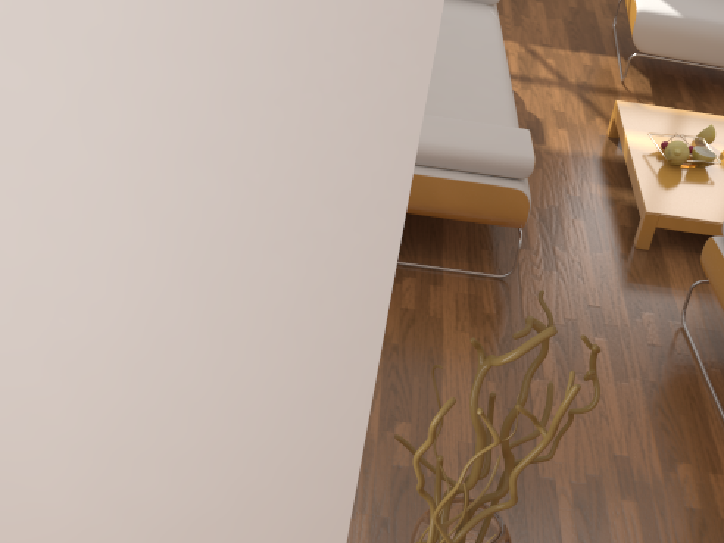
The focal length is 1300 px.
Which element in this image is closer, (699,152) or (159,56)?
(159,56)

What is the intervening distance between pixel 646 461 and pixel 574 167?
1867 mm

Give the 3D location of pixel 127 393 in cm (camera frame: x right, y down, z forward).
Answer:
(-37, 19, 202)

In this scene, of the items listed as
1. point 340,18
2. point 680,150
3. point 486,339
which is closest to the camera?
point 340,18

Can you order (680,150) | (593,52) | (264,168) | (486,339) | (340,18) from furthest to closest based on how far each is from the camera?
(593,52) → (680,150) → (486,339) → (264,168) → (340,18)

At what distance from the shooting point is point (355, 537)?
126 inches

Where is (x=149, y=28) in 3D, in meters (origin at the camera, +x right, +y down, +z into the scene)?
(-0.28, -0.31, 1.72)

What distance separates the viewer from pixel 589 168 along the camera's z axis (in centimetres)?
526

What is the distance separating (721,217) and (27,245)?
3319 millimetres

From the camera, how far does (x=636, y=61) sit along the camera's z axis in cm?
639

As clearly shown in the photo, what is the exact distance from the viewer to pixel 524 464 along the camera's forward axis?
214 centimetres

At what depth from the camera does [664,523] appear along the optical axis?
3.42m

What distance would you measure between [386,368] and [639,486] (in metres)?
0.81

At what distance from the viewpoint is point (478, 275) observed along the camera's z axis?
4404 millimetres

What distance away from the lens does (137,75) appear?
5.76 feet

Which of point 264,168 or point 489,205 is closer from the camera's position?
point 264,168

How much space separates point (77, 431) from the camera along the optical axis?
2.06m

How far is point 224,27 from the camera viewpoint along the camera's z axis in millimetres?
1716

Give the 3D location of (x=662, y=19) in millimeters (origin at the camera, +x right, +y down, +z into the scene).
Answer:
(1341, -1116, 5929)

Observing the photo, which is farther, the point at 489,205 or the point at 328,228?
the point at 489,205

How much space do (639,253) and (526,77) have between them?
5.12ft

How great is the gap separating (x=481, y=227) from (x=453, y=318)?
2.14ft

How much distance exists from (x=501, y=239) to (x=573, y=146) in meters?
0.95
